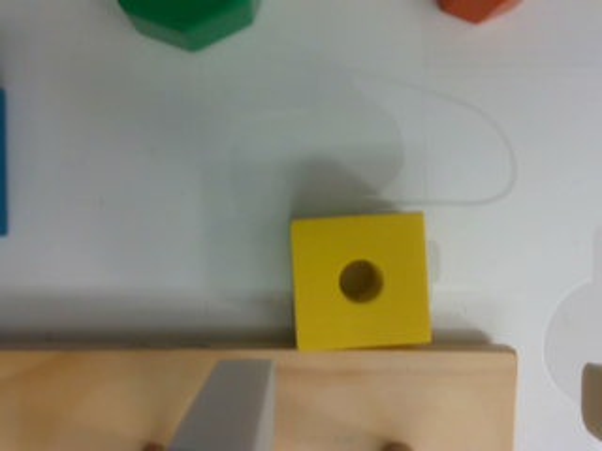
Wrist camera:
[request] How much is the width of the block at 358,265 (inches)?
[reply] approx. 1.9 in
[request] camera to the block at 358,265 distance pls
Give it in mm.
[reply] approx. 234 mm
